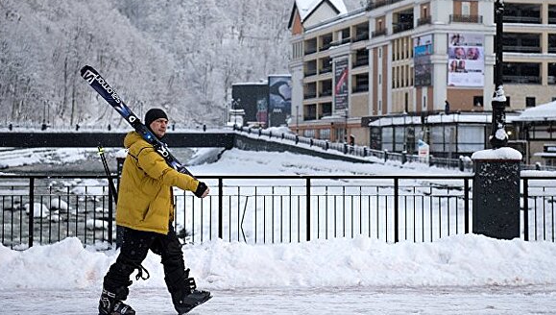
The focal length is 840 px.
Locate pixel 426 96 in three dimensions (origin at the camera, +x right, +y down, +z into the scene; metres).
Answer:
(11.16, -4.57, 62.84)

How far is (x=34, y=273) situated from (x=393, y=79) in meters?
60.0

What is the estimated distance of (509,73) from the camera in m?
63.9

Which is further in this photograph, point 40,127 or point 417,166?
point 40,127

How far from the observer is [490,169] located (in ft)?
40.0

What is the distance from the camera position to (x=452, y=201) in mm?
40540

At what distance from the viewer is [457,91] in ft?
203

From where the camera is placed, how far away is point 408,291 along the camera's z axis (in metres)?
9.76

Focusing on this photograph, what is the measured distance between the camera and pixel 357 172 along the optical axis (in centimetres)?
5262

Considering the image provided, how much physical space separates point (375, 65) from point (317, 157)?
13464 mm

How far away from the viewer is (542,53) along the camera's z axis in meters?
63.4

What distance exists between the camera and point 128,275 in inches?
320

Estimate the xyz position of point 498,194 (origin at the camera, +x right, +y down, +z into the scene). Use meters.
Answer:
(3.20, 0.54, 12.15)

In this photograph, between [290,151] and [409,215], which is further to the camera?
[290,151]

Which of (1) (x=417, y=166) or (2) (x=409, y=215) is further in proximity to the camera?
(1) (x=417, y=166)

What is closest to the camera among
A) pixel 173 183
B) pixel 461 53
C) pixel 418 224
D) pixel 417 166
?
pixel 173 183

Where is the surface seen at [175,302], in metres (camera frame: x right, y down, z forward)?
(-1.00, 1.41, 8.13)

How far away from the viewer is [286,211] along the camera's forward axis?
35336 millimetres

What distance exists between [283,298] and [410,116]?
54867mm

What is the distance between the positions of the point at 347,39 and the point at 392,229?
51.4 meters

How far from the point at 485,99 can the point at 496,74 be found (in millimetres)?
50686

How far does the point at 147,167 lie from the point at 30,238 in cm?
501

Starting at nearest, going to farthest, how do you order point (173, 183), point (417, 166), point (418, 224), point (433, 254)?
point (173, 183), point (433, 254), point (418, 224), point (417, 166)
